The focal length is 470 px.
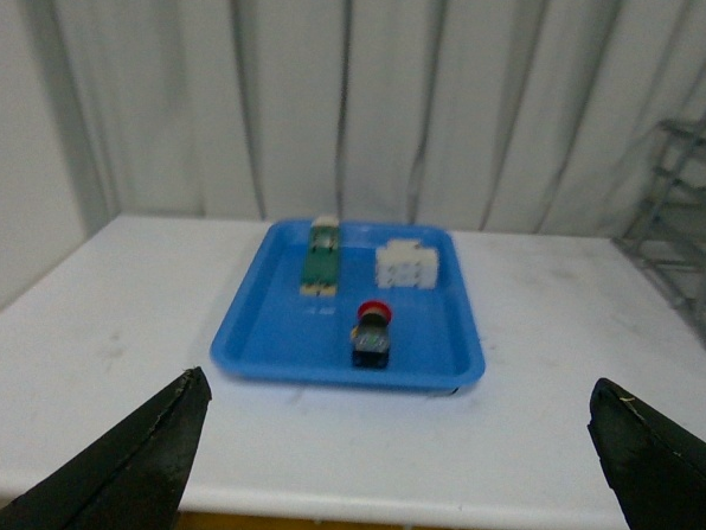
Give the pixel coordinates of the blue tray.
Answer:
(265, 339)

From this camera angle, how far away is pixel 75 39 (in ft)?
2.00

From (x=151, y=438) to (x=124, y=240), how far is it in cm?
70.4

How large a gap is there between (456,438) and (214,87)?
52.4 cm

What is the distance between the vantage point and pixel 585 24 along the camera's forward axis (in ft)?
1.92

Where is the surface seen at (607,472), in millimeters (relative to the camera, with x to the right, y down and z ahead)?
(50, 41, 92)

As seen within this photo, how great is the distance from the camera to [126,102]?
65.2cm

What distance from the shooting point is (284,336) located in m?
0.52

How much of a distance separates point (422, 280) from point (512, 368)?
0.556ft

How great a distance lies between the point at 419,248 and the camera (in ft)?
2.08

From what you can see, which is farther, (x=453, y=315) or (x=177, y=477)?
(x=453, y=315)

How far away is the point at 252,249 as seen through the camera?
0.69 m

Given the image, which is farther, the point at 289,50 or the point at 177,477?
the point at 289,50

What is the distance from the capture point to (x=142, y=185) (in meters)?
0.72

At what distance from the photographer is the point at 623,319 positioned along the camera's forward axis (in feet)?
1.87

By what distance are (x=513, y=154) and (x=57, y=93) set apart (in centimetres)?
63.0

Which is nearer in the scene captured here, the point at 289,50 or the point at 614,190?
the point at 289,50

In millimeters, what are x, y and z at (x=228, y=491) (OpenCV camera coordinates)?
(-96, 174, 357)
